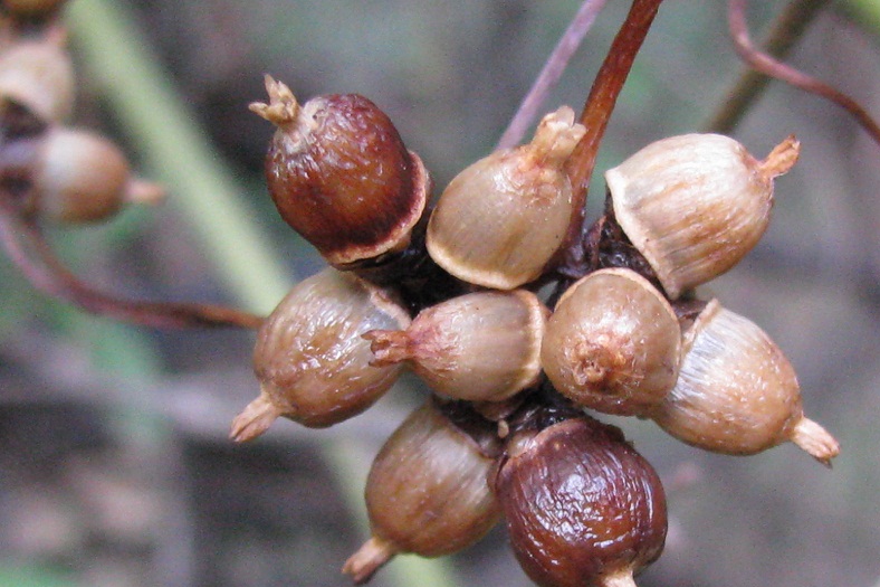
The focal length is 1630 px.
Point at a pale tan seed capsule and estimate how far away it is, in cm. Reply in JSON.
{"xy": [695, 204], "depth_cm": 6.2}
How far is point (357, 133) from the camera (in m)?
0.061
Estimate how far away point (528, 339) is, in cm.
6.3
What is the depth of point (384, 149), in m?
0.061
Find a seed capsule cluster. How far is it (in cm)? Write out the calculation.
Position in the image: (523, 337)
Opposite edges: (268, 185), (835, 453)
Size in the image = √((835 - 268)² + (453 - 185)²) = 627 px
Real size ≈ 2.4 cm
Distance = focal length × real size / size in the image = 1630 × 2.4 / 627 = 6.2 cm
